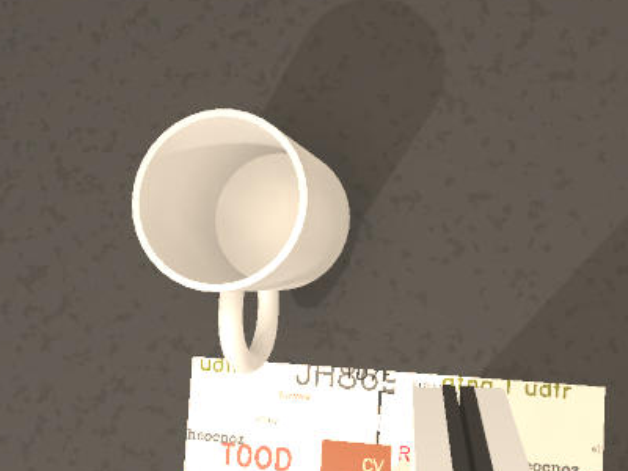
Query: Must the jaws be moved left so they line up with the mug?
Result: Yes
Query: Could you estimate how far the point at (354,438) is from the fingertips of the gripper? Use centimeters. Reply in plain English.
Result: About 22.6 centimetres.
Query: How far away from the viewer does the mug sit? Use centimeters. Reply in plain English.
Result: Estimated at 32.8 centimetres.
